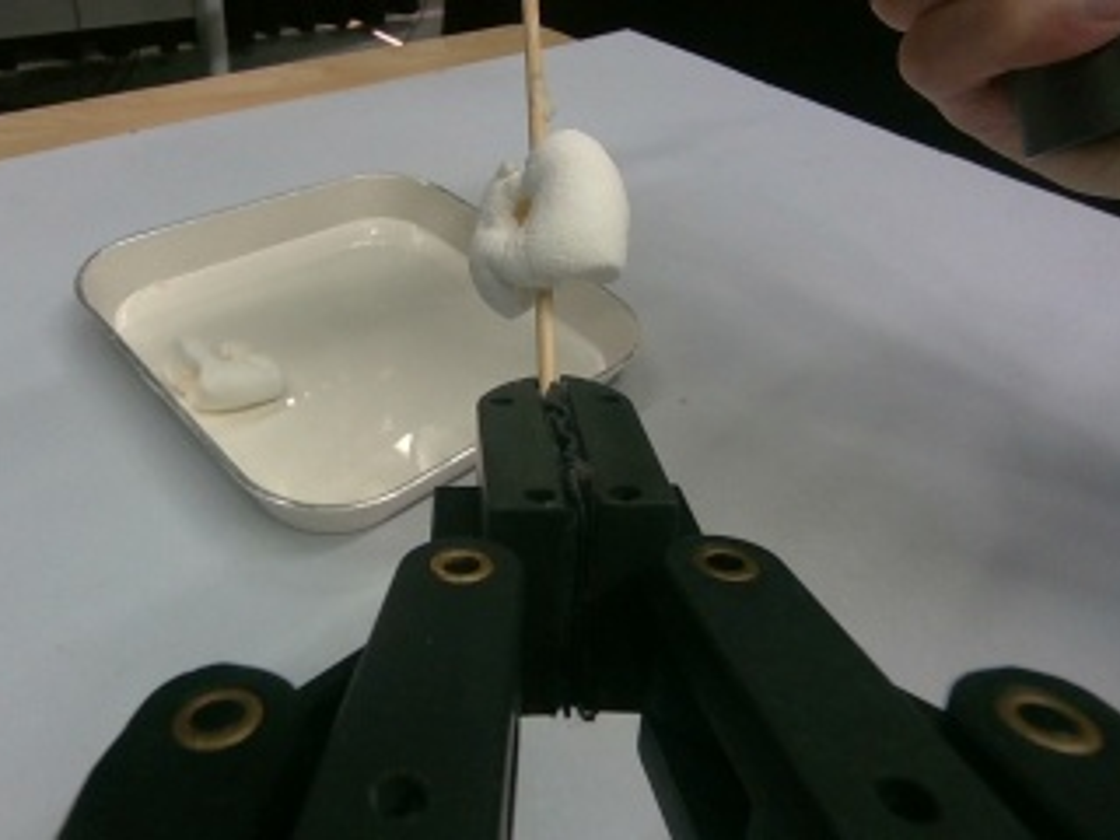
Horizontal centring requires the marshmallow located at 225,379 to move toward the right.
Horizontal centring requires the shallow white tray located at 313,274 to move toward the right.
